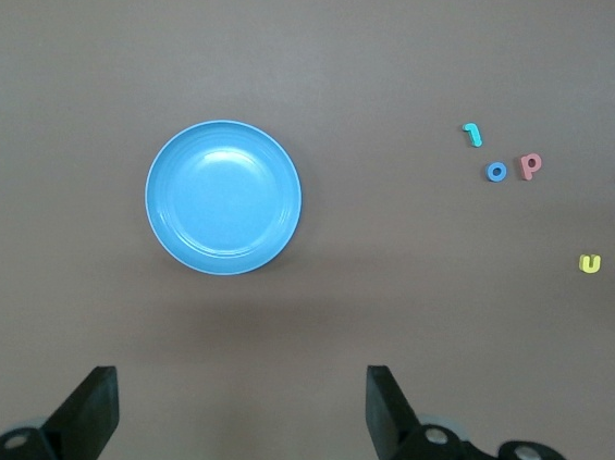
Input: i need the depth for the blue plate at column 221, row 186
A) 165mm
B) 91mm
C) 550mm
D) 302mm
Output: C
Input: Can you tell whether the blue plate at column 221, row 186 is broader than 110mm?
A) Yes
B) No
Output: A
